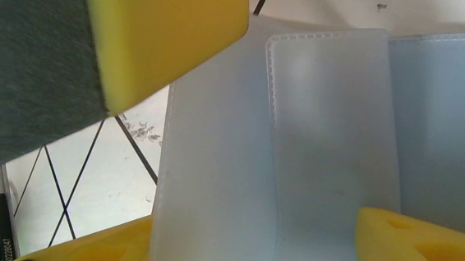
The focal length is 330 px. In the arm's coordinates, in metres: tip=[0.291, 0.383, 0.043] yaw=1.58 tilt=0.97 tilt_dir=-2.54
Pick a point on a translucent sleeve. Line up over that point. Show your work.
Translucent sleeve: at (329, 153)
Spot straight below the gripper: (292, 224)
Offset right in the image ≈ 0.013 m
Offset up in the image ≈ 0.021 m
Image right, in the arm's axes = (cos(yaw), sin(yaw)) = (cos(1.58), sin(1.58)) = (-0.009, 1.000)
Image up, in the arm's axes = (-sin(yaw), cos(yaw)) = (-1.000, -0.009)
Move = offset right · image right + offset up · image up = 0.013 · (-0.009, 1.000) + 0.021 · (-1.000, -0.009) = (-0.021, 0.013) m
Goal = tip + move = (0.291, 0.383) + (-0.021, 0.013) = (0.270, 0.396) m
Distance to move = √((-0.021)² + 0.013²) = 0.025 m
Lined up to begin with (within 0.02 m)? 0.025 ≥ 0.02, so no
